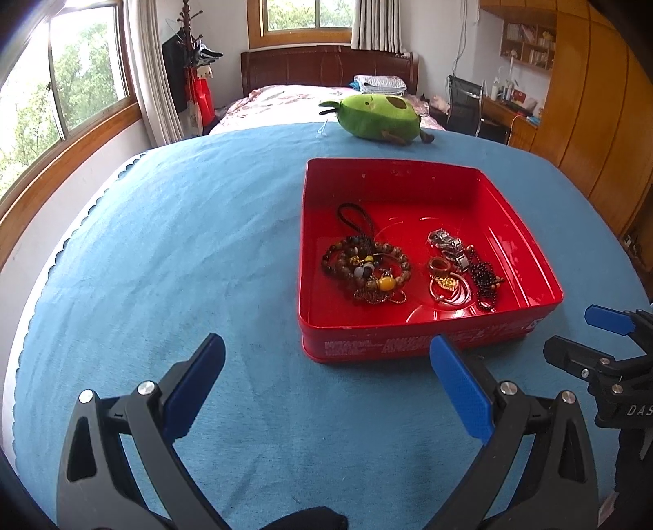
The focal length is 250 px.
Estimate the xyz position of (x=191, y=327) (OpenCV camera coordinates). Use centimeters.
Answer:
(-13.6, 5.9, 21.9)

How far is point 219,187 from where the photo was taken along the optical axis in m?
0.38

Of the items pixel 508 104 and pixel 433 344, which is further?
pixel 508 104

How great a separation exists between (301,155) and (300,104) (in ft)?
5.49

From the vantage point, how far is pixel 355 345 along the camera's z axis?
173 mm

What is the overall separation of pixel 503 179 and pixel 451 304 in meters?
0.38

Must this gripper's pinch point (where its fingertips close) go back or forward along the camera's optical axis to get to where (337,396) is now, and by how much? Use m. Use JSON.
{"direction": "forward", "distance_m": 0.054}

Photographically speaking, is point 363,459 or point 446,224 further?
point 446,224

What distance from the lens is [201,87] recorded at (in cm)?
149.1

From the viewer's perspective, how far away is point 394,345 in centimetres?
17.8

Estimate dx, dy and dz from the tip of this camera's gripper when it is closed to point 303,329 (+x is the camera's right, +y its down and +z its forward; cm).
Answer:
(-1.6, 0.6, 3.2)

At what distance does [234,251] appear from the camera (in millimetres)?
283

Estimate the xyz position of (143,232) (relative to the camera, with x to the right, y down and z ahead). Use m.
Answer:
(-0.289, -0.057, 0.313)

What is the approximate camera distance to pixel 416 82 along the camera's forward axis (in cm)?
197.3

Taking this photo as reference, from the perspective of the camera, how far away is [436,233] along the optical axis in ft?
0.93

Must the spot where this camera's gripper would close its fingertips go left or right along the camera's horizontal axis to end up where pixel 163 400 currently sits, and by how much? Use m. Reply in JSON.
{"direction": "left", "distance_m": 0.052}

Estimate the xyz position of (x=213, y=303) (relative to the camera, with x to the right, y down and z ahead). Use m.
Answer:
(-0.118, 0.036, 0.237)

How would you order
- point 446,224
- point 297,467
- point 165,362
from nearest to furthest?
point 297,467 → point 165,362 → point 446,224

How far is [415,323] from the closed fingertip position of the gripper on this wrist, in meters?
0.06

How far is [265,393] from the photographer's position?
0.603 ft

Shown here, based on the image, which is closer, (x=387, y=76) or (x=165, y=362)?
(x=165, y=362)

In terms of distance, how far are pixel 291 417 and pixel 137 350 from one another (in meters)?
0.18

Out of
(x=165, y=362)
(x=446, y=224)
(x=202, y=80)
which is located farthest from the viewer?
(x=202, y=80)

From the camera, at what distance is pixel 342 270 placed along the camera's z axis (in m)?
0.25

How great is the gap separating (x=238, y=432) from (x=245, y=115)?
6.687 ft

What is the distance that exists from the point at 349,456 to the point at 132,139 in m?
1.95

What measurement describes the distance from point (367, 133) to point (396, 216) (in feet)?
0.83
